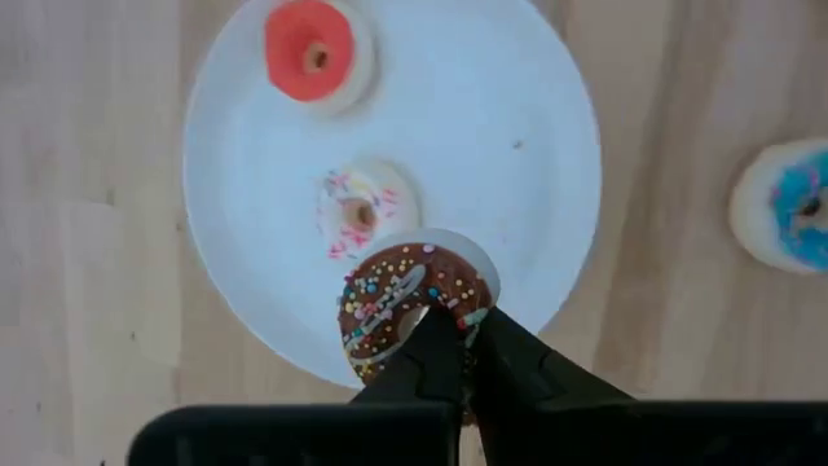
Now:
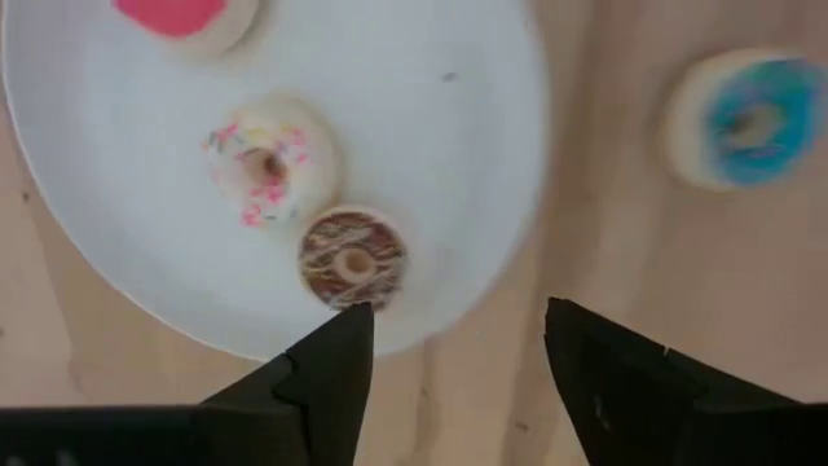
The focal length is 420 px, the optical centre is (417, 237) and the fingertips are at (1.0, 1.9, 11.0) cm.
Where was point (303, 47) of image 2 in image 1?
[403, 117]
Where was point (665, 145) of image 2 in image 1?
[733, 222]
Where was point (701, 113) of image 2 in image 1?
[766, 194]
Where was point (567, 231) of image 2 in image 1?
[634, 296]
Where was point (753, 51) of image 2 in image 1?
[818, 139]
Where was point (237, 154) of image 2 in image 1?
[341, 199]
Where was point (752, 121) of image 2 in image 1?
[820, 206]
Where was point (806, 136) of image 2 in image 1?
out of view
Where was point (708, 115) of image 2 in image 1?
[772, 196]
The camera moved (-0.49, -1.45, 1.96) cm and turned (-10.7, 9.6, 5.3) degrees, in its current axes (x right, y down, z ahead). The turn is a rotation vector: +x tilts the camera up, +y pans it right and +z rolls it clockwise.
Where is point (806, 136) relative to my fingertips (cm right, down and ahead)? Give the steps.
Same point in image 1: out of view, so can't triangulate
Depth ~ 15.3 cm
Right of the camera ~ 14.4 cm
Down from the camera ~ -3.7 cm
Offset = (right, down, depth) - fingertips = (14.4, -3.7, 15.3) - (1.0, 1.9, 11.0) = (13.4, -5.6, 4.3) cm
Is that point where the fingertips would close? no
